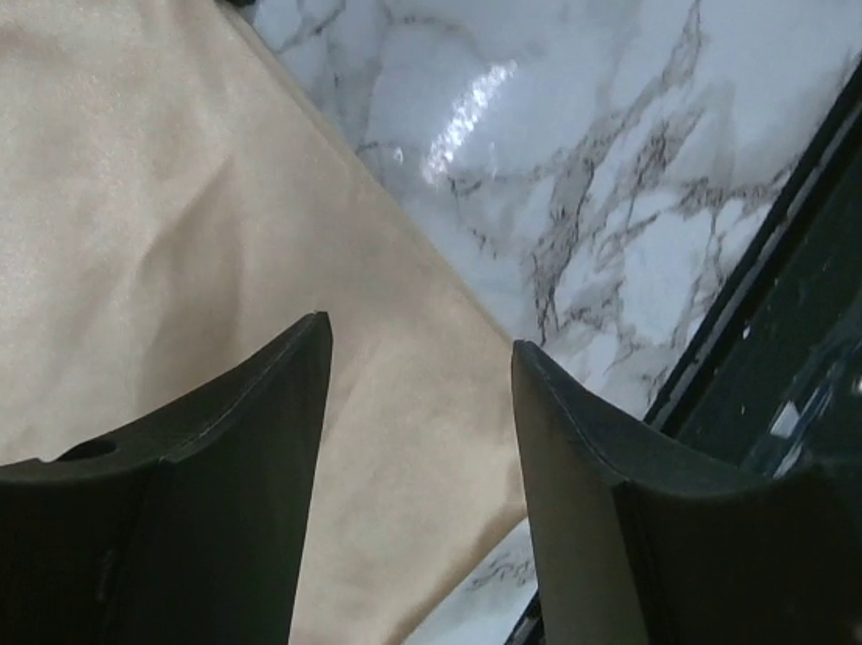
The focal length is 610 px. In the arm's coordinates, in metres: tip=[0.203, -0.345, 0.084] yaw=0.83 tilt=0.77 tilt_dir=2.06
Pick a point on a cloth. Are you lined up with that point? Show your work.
Cloth: at (151, 204)
Going straight down, the gripper lands at: (365, 304)
Offset right in the image ≈ -0.065 m
Offset up in the image ≈ 0.035 m
Image right, in the arm's axes = (cos(yaw), sin(yaw)) = (cos(0.83), sin(0.83)) = (0.675, 0.738)
Image up, in the arm's axes = (-sin(yaw), cos(yaw)) = (-0.738, 0.675)
Move = offset right * image right + offset up * image up = -0.065 * (0.675, 0.738) + 0.035 * (-0.738, 0.675) = (-0.070, -0.024) m
Goal = tip + move = (0.203, -0.345) + (-0.070, -0.024) = (0.133, -0.369) m
Length of the move = sqrt((-0.070)^2 + (-0.024)^2) = 0.074 m
Lined up (within 0.02 m)? 0.074 >= 0.02, so no
